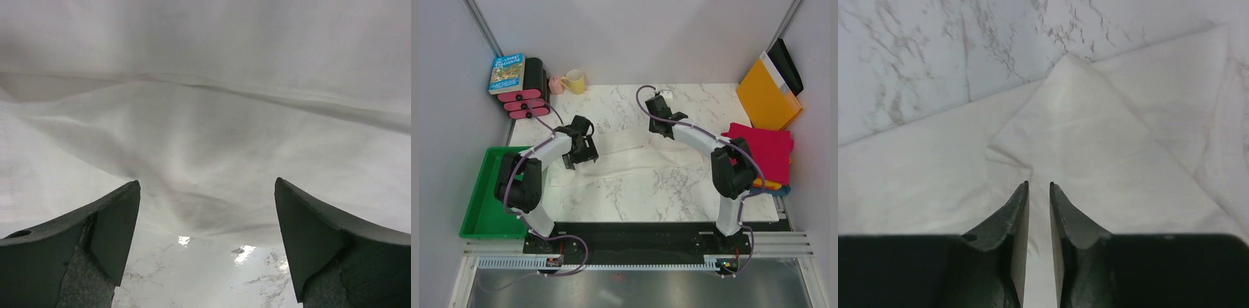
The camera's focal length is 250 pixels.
- Which side of the fingers is the white shirt seen at (x=1094, y=128) on, and how far over in centimetres? Digits only. Count right as positive.
= +5.1
- Tell me how far into the scene the white shirt seen at (x=1094, y=128) sits, measured from the camera. Use centimetres. Digits only.
= 22.9
